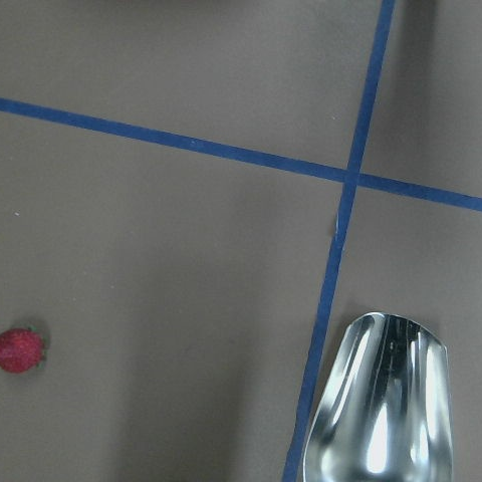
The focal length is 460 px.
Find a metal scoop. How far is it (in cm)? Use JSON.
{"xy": [381, 429], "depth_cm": 32.2}
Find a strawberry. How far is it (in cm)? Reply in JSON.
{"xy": [17, 350], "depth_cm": 32.0}
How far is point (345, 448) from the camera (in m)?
0.321
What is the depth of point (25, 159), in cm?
35.4
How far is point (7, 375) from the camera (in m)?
0.343
